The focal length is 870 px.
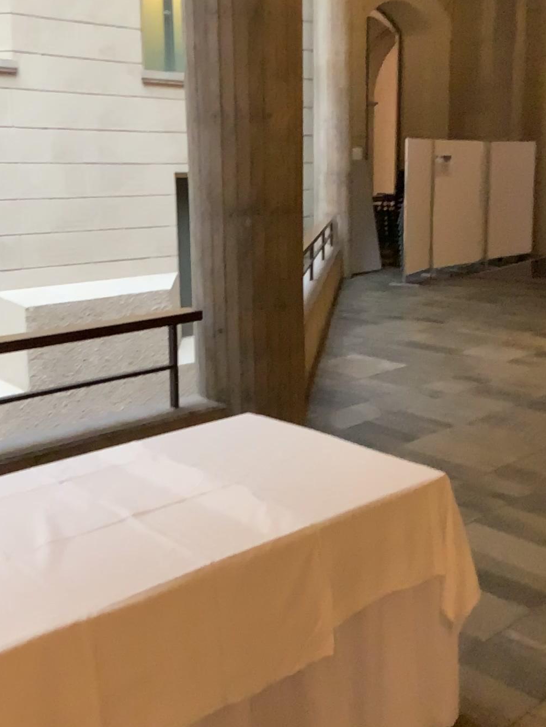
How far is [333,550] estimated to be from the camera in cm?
214

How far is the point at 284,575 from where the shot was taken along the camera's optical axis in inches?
79.9

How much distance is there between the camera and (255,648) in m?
1.98

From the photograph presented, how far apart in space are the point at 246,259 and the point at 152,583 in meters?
2.26

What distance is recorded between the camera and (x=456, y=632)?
2887mm

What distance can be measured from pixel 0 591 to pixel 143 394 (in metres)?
2.13

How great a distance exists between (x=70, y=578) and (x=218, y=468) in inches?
29.4

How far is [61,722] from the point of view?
1.65 m

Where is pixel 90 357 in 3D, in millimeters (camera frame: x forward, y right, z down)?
(3688, -765, -27)

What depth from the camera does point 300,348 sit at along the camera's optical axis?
4.38m

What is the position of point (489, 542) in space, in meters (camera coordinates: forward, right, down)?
(3.74, 0.92, 0.76)

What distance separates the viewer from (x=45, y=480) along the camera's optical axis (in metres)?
2.44

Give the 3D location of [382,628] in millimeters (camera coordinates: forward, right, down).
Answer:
(2277, 282, 679)

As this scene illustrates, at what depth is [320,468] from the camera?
2.51 meters

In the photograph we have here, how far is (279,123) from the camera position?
12.3ft
